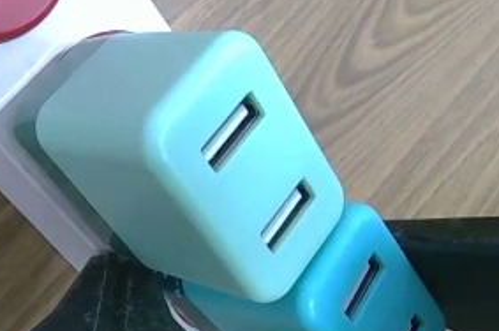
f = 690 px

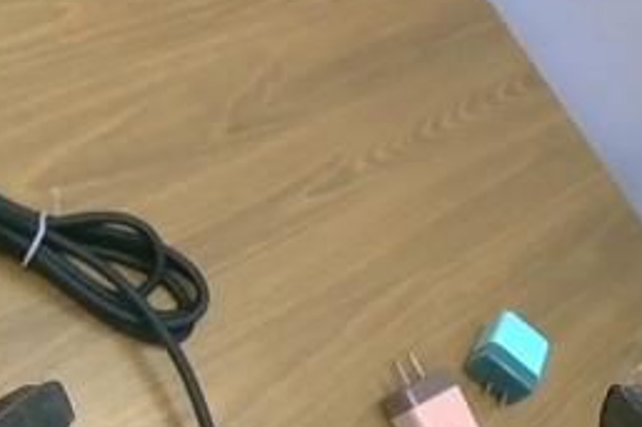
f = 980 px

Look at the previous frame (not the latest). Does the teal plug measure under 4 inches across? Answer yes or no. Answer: Yes.
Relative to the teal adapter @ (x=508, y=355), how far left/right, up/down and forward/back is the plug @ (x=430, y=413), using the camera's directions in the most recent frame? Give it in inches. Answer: Left by 2.0 inches, then down by 1.2 inches, then back by 2.0 inches.
